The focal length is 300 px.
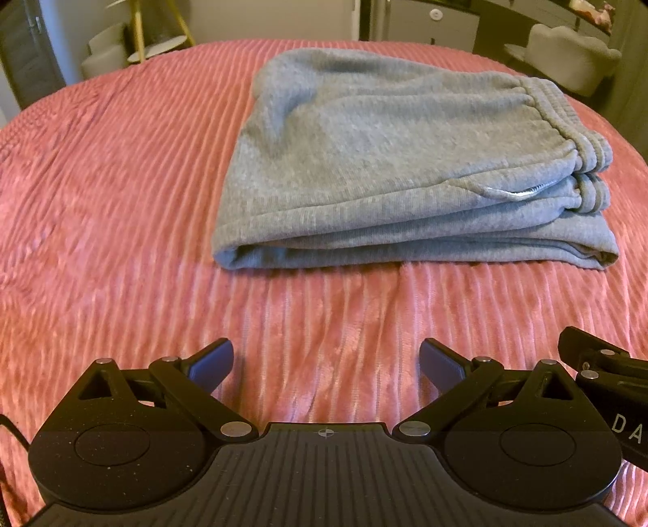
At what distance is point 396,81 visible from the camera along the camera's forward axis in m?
0.23

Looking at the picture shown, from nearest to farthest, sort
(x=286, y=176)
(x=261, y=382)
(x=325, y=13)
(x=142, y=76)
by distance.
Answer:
(x=261, y=382), (x=286, y=176), (x=142, y=76), (x=325, y=13)

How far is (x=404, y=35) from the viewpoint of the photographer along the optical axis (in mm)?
989

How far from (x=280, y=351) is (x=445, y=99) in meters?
0.22

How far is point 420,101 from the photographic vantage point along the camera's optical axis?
0.660 ft

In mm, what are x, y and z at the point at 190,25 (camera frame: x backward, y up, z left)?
(-1289, 1531, 852)

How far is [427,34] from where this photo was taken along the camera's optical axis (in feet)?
3.14

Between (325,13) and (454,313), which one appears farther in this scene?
(325,13)

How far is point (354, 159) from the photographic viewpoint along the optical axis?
0.17 m

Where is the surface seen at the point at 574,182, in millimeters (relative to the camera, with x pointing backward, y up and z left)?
(-162, 65, -185)

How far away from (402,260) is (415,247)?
0.01m

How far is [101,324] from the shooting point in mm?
161

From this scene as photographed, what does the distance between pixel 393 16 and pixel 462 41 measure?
319 mm

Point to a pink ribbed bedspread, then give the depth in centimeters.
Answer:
(122,203), 21.8 centimeters

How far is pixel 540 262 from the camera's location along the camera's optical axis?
0.579 ft

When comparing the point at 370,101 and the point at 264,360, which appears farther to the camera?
the point at 370,101

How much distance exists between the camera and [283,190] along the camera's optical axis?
0.560ft

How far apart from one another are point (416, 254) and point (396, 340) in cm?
5.4
